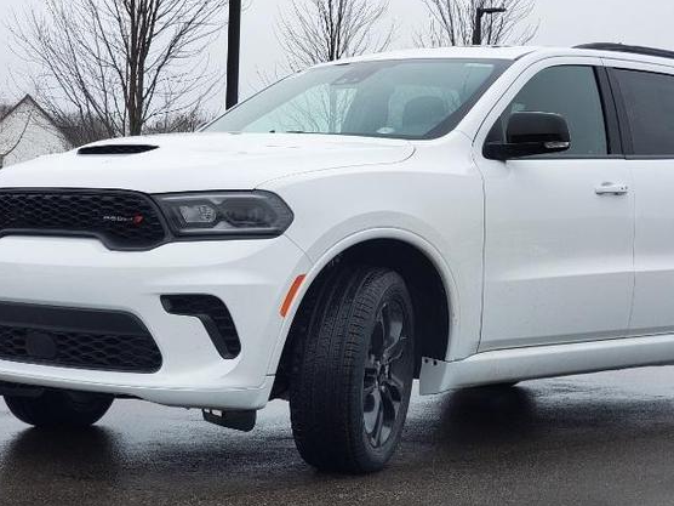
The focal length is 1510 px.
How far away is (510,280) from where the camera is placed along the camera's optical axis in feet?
21.9

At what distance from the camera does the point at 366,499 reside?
18.9 ft

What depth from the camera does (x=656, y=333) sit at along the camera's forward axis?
7595mm

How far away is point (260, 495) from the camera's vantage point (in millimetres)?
5811

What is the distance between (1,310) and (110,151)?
79 cm

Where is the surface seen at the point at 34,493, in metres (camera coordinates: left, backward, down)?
(1.14, -5.77, 0.90)

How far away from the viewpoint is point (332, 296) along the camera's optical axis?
5985 mm

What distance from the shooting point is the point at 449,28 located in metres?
38.4

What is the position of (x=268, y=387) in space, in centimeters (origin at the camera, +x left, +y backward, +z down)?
(26, -577, 51)

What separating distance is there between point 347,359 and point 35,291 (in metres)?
1.23

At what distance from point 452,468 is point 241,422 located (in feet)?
3.53

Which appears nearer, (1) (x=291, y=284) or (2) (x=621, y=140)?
(1) (x=291, y=284)

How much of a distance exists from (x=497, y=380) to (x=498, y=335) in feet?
0.69

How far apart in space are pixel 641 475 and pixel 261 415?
230cm

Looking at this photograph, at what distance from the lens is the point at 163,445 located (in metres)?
6.92

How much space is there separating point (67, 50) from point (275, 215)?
1983 centimetres

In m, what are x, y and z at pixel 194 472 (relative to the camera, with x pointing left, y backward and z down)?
(0.59, -6.30, 0.91)

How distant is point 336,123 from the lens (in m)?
7.16

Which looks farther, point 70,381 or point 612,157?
point 612,157

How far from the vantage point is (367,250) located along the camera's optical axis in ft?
20.4
